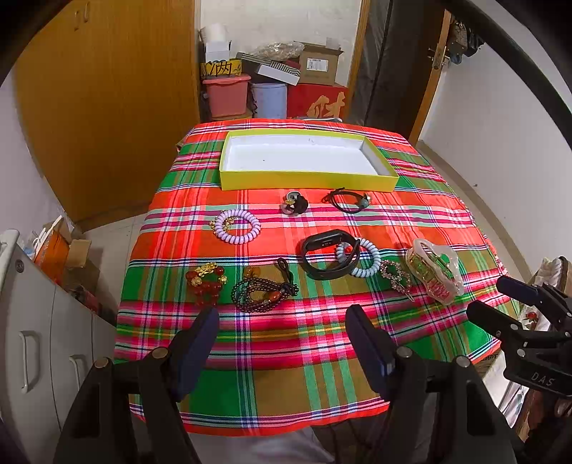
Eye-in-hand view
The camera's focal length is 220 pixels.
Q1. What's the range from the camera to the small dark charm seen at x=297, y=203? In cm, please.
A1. 28.1 cm

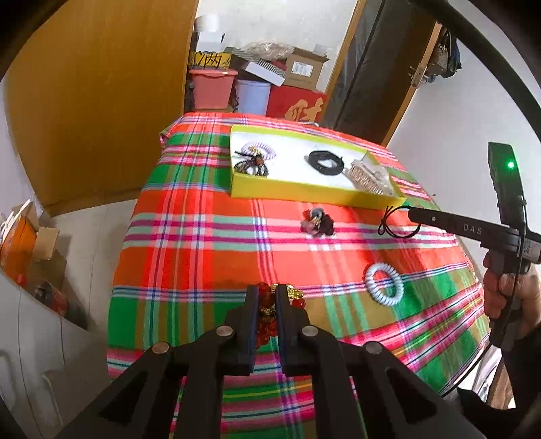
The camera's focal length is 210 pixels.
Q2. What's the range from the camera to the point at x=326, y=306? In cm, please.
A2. 18.1 cm

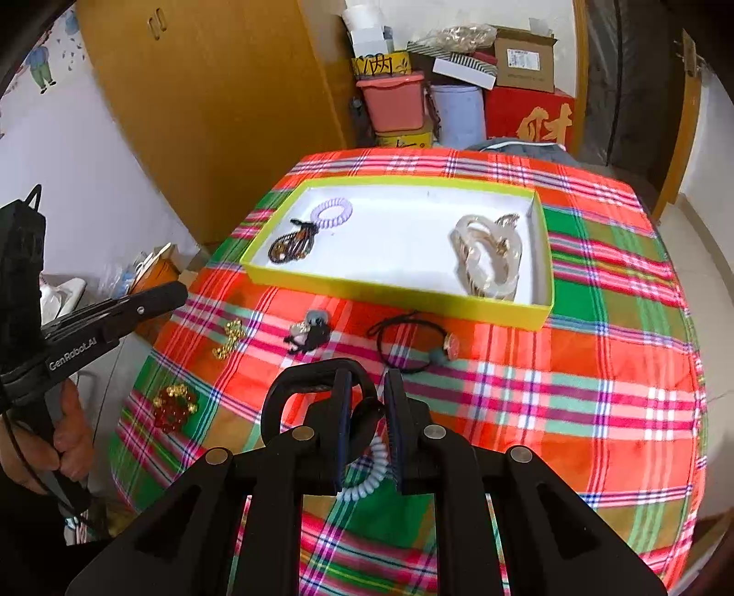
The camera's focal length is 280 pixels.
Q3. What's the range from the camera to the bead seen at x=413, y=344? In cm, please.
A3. 21.0 cm

